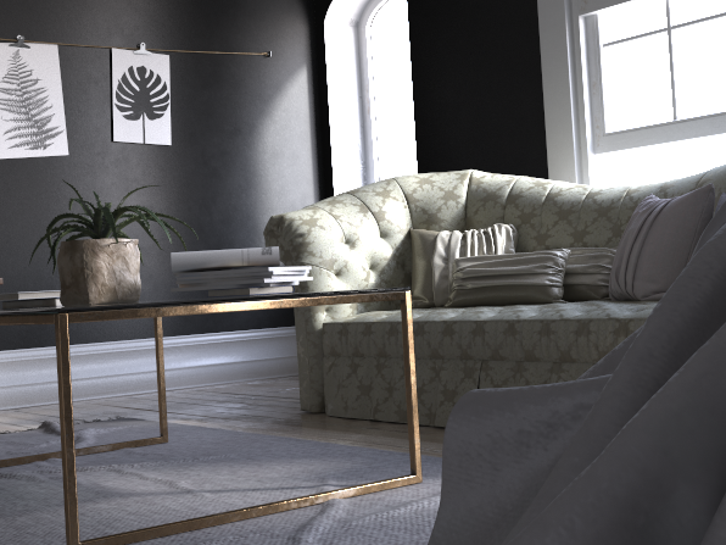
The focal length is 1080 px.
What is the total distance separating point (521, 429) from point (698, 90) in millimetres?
4912

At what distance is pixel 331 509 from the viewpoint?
2.75 meters

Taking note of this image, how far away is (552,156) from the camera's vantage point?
229 inches

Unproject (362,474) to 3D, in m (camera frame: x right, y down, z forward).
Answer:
(0.00, 0.61, 3.28)

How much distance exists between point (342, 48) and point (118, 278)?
4670mm

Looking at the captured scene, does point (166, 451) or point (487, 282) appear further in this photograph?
point (487, 282)

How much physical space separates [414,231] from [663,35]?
1542mm

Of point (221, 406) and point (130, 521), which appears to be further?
point (221, 406)

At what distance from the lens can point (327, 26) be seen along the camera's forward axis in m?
7.43

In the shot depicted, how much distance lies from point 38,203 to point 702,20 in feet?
12.0

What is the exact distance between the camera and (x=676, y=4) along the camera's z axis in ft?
17.5

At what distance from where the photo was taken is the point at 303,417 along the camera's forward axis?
485 centimetres

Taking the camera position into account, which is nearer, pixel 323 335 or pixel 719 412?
pixel 719 412

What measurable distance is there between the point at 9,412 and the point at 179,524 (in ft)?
11.4

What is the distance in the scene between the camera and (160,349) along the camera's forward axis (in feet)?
13.7

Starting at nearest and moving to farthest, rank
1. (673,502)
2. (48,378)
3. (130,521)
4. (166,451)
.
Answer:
(673,502) → (130,521) → (166,451) → (48,378)

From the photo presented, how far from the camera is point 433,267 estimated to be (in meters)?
5.06

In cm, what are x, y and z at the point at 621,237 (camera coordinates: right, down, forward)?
(106, -15, 456)

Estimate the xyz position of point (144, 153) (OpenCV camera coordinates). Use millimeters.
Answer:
(-1344, -734, 6553)

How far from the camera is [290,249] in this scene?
5046 mm

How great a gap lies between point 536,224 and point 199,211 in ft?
8.09

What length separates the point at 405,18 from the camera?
24.0 feet

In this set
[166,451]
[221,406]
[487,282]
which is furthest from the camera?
[221,406]
